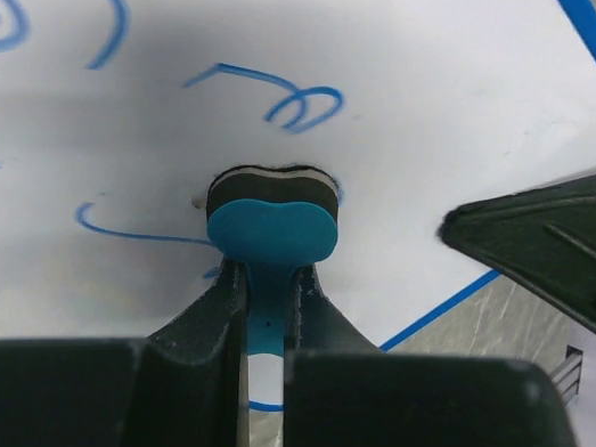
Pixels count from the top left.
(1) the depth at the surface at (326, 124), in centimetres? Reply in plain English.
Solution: I'd say 12.7 cm.
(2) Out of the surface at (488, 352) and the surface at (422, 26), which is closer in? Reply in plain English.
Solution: The surface at (422, 26) is in front.
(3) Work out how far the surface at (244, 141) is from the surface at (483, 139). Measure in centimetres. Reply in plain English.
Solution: About 7.5 cm, straight-line.
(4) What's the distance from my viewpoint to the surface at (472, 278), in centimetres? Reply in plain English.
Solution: Approximately 17.9 cm.
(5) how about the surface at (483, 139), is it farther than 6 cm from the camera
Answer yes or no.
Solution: Yes
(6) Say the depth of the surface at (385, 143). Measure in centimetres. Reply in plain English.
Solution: Estimated at 13.5 cm.
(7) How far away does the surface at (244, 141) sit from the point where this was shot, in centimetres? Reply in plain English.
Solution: 12.5 cm or so.
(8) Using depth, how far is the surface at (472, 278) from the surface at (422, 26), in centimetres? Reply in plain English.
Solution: Looks like 10.5 cm.
